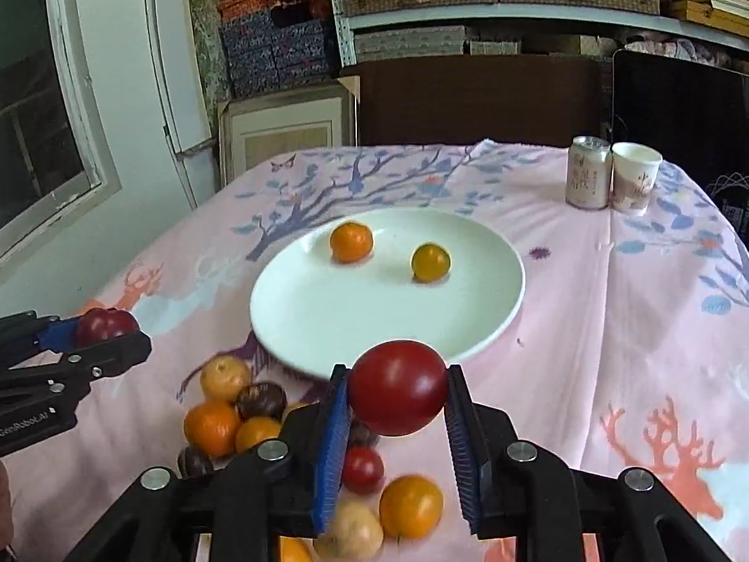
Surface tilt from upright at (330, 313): 89 degrees
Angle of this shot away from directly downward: 54 degrees
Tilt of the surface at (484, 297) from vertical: 64 degrees
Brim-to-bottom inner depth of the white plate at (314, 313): 3 centimeters
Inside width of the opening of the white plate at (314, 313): 24 centimeters
